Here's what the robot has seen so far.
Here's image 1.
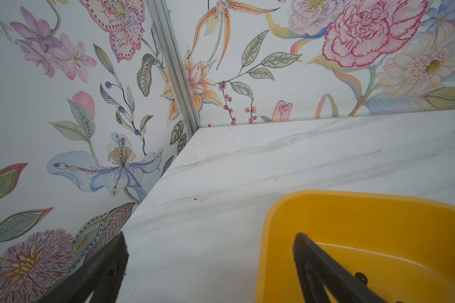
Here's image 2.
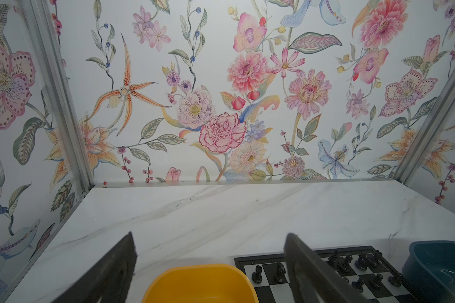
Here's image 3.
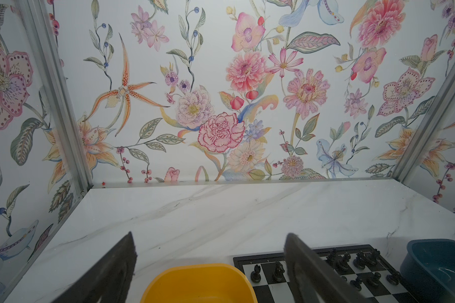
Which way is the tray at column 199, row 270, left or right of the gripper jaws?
Left.
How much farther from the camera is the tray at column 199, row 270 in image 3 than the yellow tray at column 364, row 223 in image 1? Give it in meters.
0.116 m.
